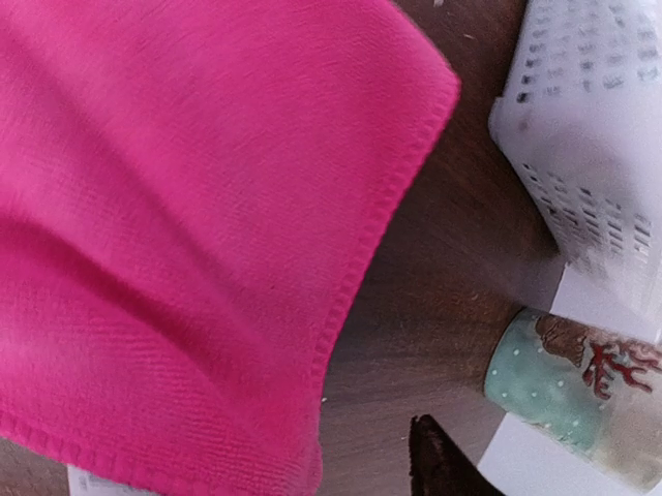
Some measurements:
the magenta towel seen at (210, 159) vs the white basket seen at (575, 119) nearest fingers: the magenta towel
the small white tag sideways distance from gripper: left by 6.3 centimetres
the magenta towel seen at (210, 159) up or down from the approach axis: up
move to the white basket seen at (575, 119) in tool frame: right by 8.3 centimetres / up by 8.8 centimetres / forward by 4.6 centimetres
